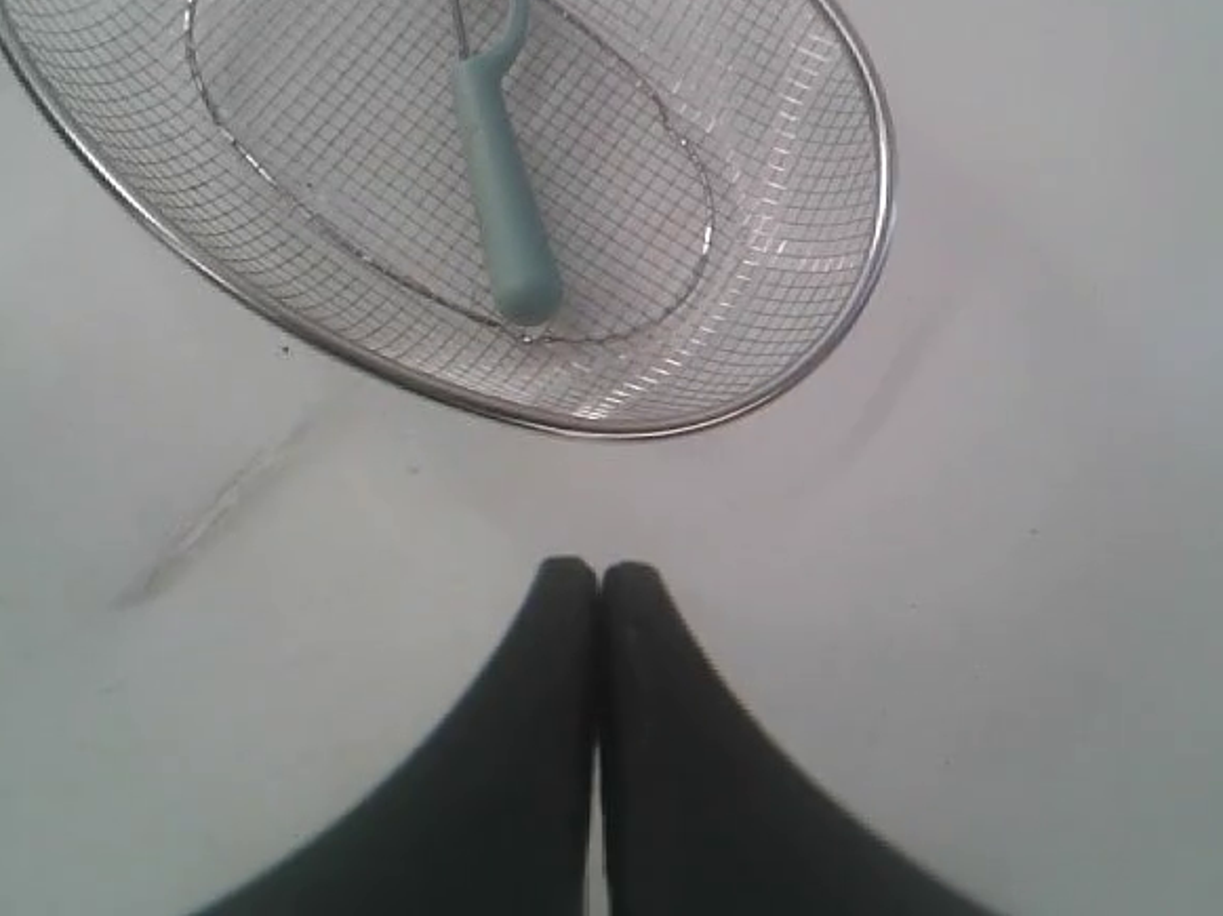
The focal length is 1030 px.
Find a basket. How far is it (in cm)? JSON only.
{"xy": [855, 137], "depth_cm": 35.4}
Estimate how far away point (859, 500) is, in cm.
37.6
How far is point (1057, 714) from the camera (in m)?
0.366
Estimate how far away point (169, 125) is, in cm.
37.4
